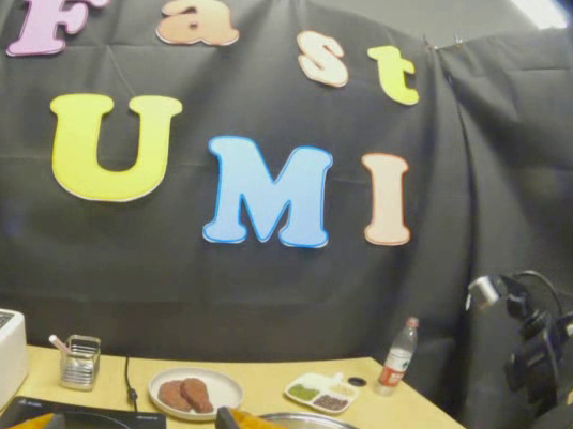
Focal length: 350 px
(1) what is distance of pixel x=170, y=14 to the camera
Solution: about 89.5 centimetres
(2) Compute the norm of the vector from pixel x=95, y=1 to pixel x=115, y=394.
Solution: about 131.8 centimetres
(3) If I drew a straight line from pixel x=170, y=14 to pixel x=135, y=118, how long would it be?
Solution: about 44.9 centimetres
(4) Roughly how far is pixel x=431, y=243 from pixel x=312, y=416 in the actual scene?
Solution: about 90.4 centimetres
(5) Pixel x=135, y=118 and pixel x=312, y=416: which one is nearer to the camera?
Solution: pixel x=312, y=416
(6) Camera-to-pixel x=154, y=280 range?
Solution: about 87.1 centimetres
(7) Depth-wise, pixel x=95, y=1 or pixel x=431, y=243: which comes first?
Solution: pixel x=95, y=1
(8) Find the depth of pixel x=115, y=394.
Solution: about 60.3 centimetres
